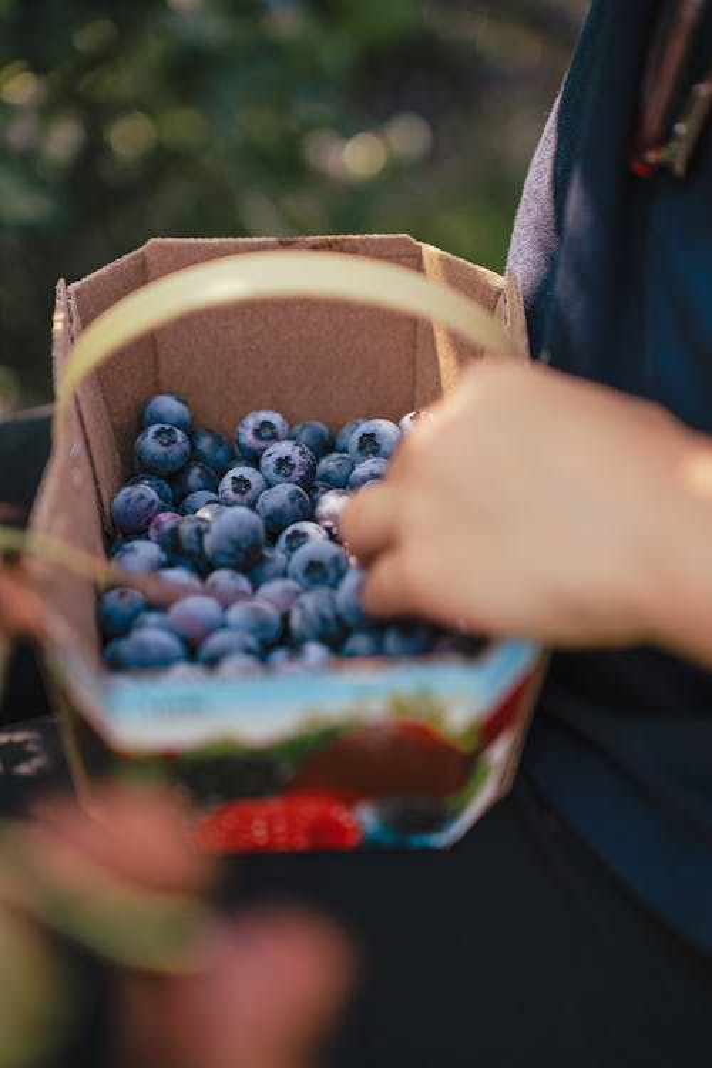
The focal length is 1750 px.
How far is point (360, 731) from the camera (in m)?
0.414
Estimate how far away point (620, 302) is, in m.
0.467
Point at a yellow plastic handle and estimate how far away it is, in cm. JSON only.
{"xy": [272, 284], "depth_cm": 43.5}
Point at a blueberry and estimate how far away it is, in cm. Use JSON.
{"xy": [144, 650], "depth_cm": 45.4}
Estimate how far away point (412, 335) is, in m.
0.589
